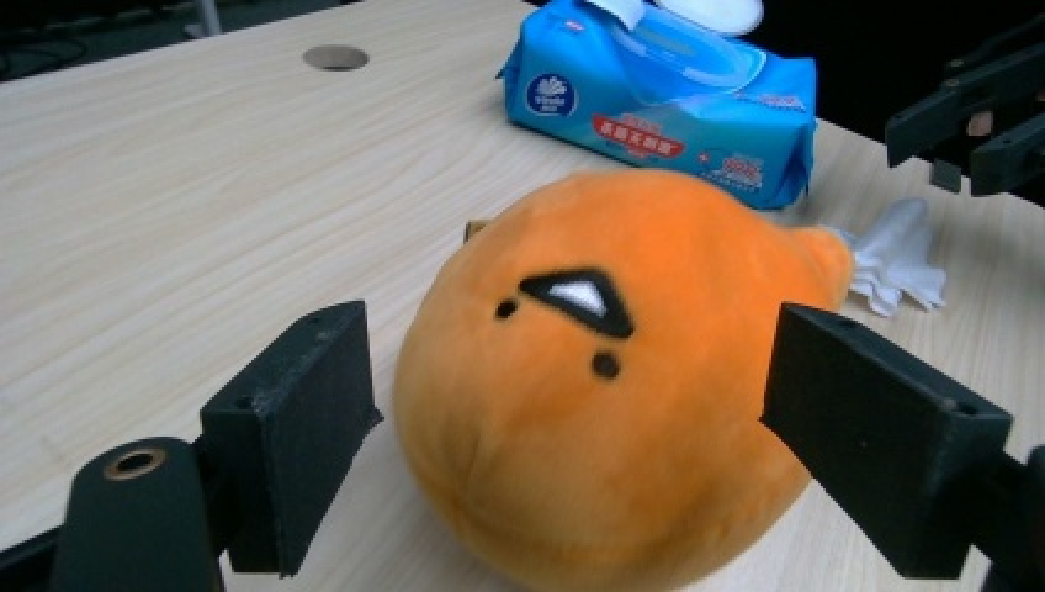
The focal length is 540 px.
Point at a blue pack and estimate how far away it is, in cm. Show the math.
Position in the image: (661, 92)
Edges: (518, 45), (813, 143)
Size in pixels = √((813 − 518)² + (143 − 45)²) = 311 px
Real size ≈ 18.9 cm
Depth = focal length × real size ÷ size in pixels = 540 × 18.9 ÷ 311 = 32.8 cm
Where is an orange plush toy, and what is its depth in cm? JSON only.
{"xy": [607, 474], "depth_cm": 11.0}
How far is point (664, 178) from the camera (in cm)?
14.7
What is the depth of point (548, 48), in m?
0.34
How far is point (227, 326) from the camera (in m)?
0.23
